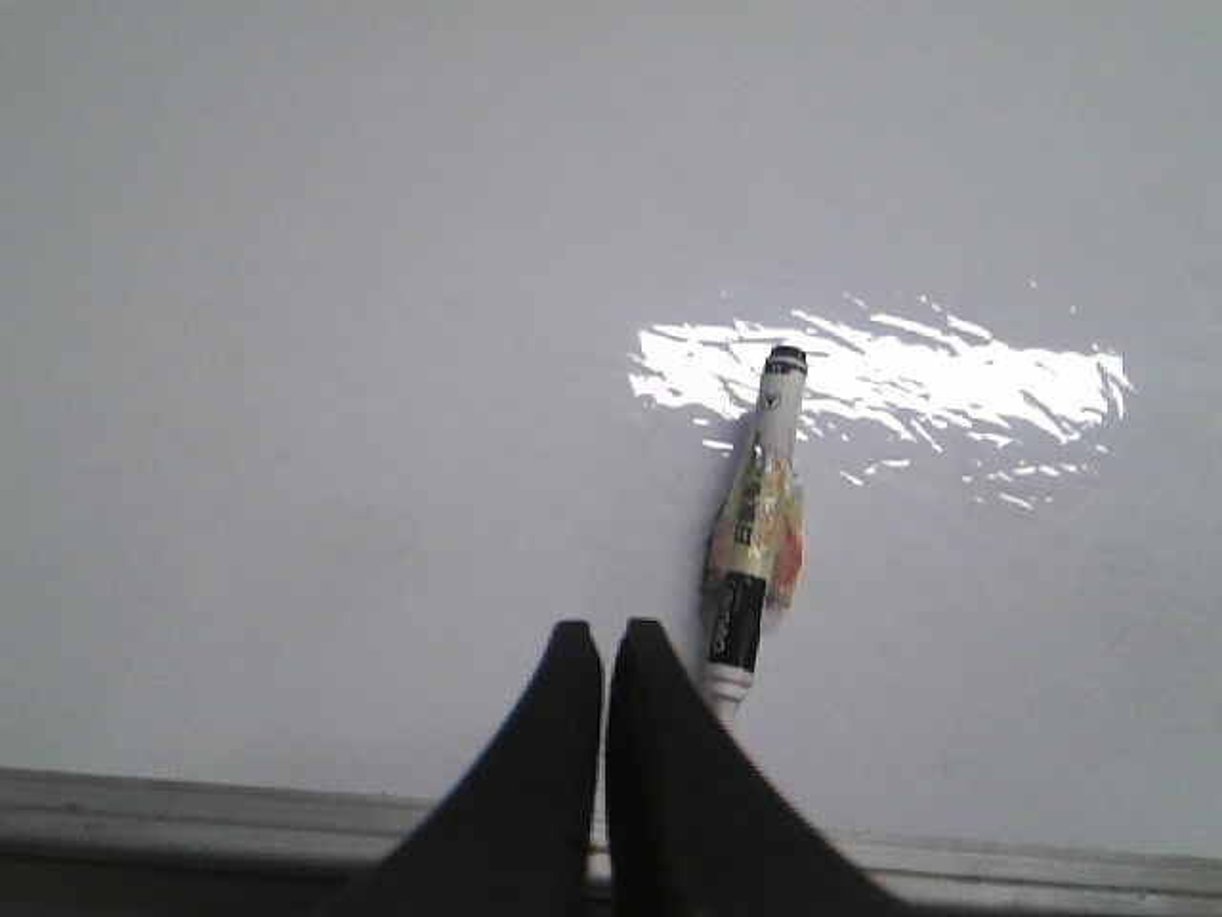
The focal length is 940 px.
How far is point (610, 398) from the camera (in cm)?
33.5
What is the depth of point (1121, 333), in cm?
36.7
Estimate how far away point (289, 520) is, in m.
0.307
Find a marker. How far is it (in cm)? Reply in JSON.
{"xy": [753, 564], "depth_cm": 28.8}
